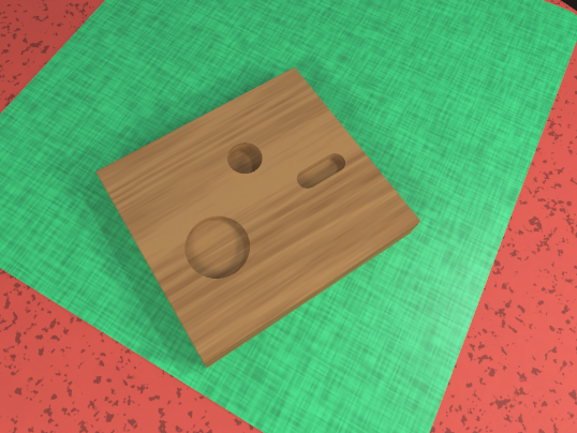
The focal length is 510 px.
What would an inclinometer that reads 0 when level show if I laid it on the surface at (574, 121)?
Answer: 0 deg
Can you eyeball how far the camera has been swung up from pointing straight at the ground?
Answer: 21 deg
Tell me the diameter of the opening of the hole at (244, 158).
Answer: 1 inch
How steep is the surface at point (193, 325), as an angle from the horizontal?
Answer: 0 deg
